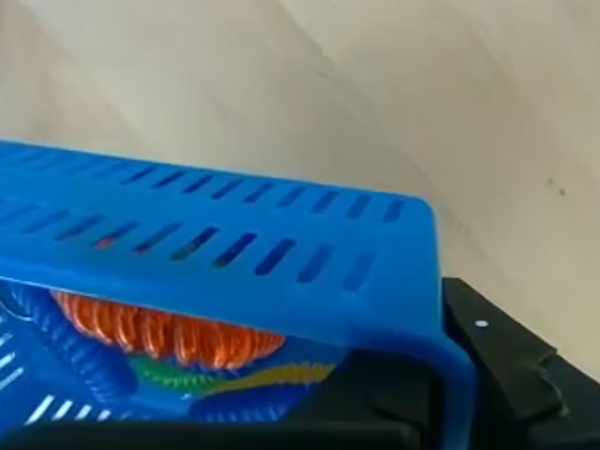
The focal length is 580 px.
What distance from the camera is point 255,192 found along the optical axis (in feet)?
0.426

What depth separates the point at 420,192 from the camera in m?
0.218

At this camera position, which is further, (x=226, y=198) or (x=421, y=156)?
(x=421, y=156)

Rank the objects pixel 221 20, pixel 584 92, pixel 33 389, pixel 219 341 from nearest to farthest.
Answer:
1. pixel 219 341
2. pixel 584 92
3. pixel 33 389
4. pixel 221 20

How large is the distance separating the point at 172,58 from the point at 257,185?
0.422 ft

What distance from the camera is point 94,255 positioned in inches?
3.84

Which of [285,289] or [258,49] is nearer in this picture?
[285,289]

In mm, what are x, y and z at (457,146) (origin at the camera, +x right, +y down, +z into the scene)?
(57, -29, 204)

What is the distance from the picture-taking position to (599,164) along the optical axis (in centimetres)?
18.5

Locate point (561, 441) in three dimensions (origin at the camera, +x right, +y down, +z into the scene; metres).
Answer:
(0.023, 0.019, 0.050)

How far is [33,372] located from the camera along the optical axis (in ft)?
0.672

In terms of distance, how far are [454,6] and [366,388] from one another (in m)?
0.159

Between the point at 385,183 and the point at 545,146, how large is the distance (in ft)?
0.201

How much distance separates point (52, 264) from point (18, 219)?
22 mm

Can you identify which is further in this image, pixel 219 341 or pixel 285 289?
pixel 219 341

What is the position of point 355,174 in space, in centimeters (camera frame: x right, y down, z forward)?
(2.2, -2.0, 22.7)

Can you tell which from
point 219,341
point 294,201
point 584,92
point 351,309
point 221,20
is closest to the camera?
point 351,309

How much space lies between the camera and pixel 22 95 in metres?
0.285

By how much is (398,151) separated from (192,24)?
3.77 inches

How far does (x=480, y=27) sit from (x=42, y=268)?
15.3 centimetres

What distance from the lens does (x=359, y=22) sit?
203mm

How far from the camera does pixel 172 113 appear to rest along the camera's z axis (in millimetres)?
252

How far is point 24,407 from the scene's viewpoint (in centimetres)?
20.3
